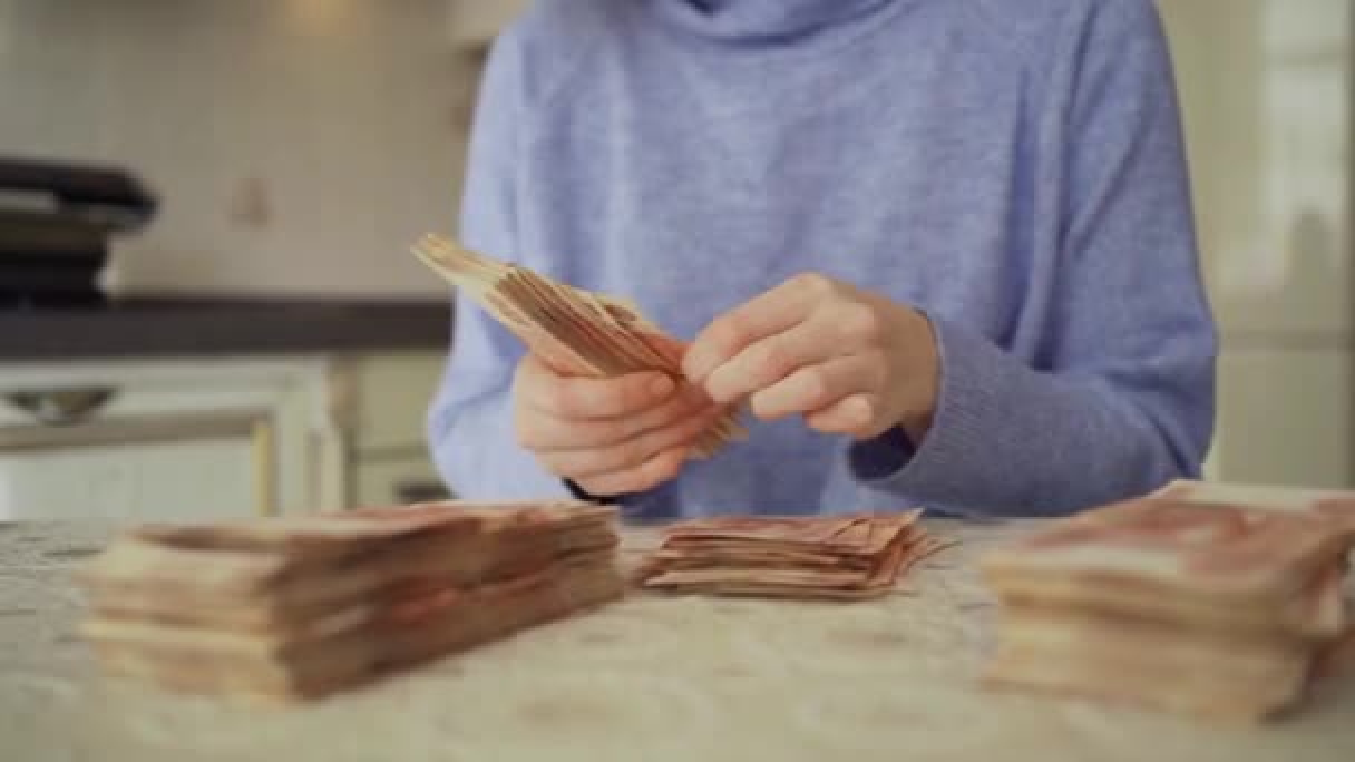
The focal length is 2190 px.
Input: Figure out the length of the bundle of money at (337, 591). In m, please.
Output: 0.155 m
